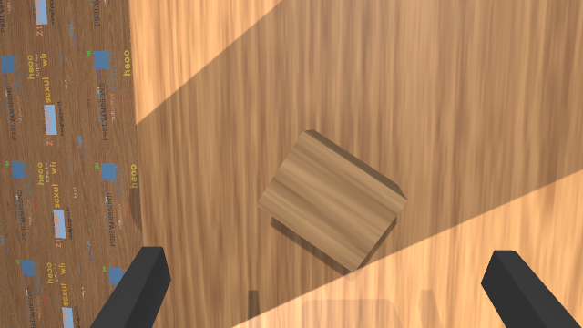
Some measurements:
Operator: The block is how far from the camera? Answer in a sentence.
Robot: The distance from the camera to the block comes out to 0.189m.
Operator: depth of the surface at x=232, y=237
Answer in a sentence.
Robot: The depth of the surface at x=232, y=237 is 0.256m.
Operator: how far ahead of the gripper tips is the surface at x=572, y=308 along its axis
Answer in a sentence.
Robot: The remaining forward travel before the fingers are even with the surface at x=572, y=308 is 0.068m.
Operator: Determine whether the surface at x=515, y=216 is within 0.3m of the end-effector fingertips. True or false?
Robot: True
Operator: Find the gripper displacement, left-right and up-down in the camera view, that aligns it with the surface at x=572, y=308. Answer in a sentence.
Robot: In the plane normal to the approach direction, the tool must move to align with the surface at x=572, y=308 by 0.167m to the right and 0.107m down.
